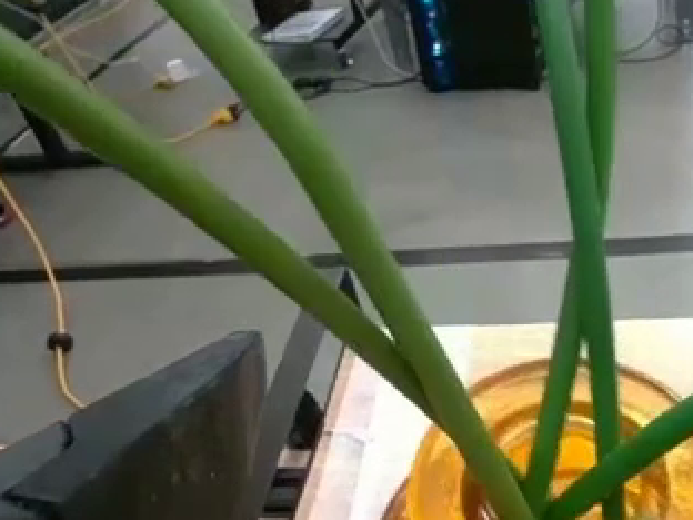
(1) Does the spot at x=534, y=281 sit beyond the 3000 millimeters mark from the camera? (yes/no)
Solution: No
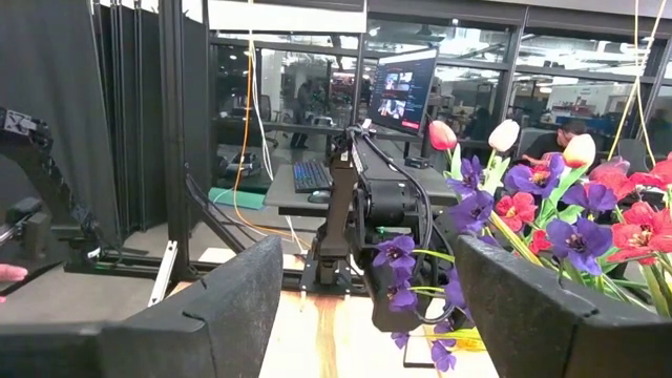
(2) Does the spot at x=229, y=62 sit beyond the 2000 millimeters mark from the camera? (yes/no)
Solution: Yes
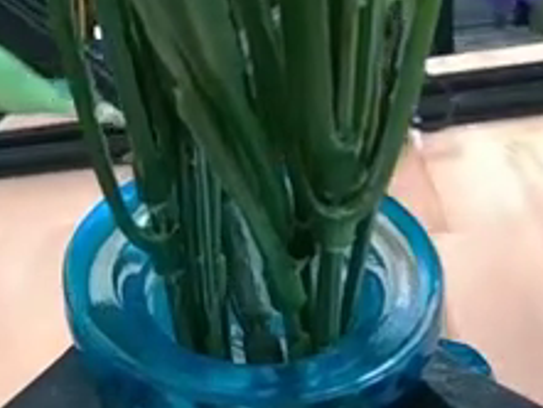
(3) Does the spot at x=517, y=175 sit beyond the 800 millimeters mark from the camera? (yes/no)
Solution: No
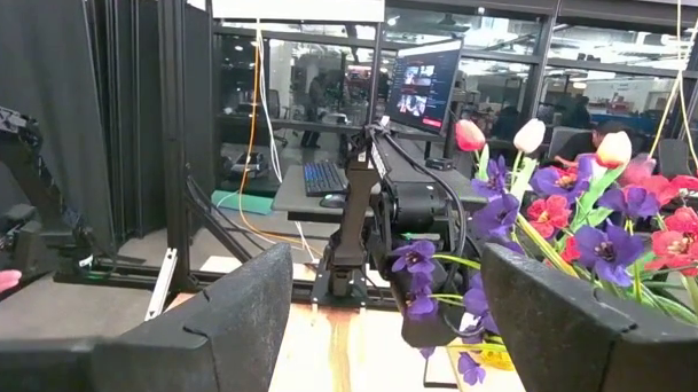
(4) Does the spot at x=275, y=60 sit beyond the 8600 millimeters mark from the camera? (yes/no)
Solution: No
